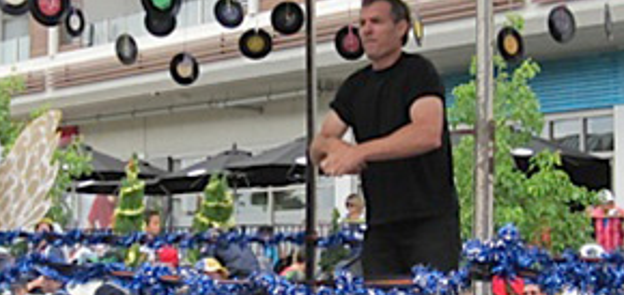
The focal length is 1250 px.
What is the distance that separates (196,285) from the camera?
267 inches

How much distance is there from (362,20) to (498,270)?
1.31 metres

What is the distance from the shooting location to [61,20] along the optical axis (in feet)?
35.0

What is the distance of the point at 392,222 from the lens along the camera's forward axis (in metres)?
5.77

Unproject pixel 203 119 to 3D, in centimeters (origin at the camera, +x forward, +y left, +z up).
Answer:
(2776, 241, 62)

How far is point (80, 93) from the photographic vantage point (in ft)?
92.6

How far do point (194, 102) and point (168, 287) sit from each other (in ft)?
67.6

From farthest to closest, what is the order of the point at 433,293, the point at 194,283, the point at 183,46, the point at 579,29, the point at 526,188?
the point at 183,46
the point at 579,29
the point at 526,188
the point at 194,283
the point at 433,293

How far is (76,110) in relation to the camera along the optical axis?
29.9 meters

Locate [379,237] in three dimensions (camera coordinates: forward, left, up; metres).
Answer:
(5.83, -0.32, -0.42)

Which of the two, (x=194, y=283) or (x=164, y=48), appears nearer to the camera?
(x=194, y=283)

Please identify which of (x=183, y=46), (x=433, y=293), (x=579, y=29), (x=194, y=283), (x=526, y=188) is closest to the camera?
(x=433, y=293)

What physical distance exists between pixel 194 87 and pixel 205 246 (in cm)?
1710

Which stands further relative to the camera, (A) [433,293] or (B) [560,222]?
(B) [560,222]

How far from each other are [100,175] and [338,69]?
4.91m

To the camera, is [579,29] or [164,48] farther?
[164,48]

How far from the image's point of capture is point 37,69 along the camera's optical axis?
29.3 m

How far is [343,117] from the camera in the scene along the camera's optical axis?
5831mm

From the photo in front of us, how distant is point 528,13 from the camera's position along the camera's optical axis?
64.1 feet

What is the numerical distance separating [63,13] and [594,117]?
12610 mm

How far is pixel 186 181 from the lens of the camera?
67.2 feet

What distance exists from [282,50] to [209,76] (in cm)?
235

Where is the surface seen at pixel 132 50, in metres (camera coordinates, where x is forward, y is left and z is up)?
(13.85, 1.99, 1.07)
